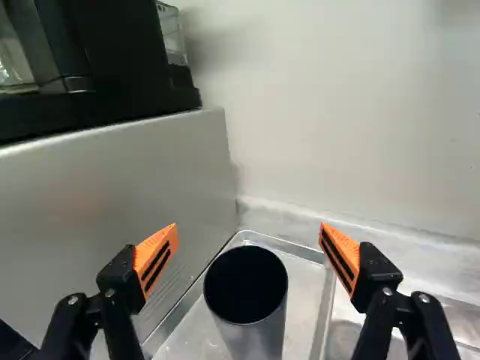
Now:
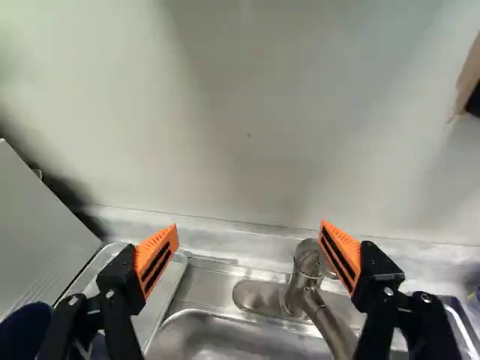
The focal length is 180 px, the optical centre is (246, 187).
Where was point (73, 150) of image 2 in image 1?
[252, 134]
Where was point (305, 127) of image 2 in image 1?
out of view
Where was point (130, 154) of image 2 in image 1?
[311, 137]
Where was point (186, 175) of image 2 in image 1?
[366, 161]
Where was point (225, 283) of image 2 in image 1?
hidden
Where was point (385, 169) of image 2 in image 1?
out of view
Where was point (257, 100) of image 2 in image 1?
out of view
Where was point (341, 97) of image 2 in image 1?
out of view
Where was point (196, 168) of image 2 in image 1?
[386, 152]
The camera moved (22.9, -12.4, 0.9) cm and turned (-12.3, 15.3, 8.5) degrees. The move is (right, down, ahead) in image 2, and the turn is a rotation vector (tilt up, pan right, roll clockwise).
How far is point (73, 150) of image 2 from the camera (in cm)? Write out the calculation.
In image 1: (252, 134)
Lens distortion: small
Without the rotation = (252, 134) rotated by (12.3, -15.3, -8.5) degrees = (189, 89)
Shift in x = 189 - 73 = 116 px
Pixels from centre = 189 - 246 = -57 px
Depth = (focal length * move right - pixels from centre * move ahead) / shift = (180 * 22.9 - (-57) * 0.9) / 116 = (4122 - (-51.3)) / 116 = 4173.3 / 116 = 36.0 cm
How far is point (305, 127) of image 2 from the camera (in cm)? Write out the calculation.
In image 1: out of view, so can't triangulate
Estimated depth ~ 24.4 cm
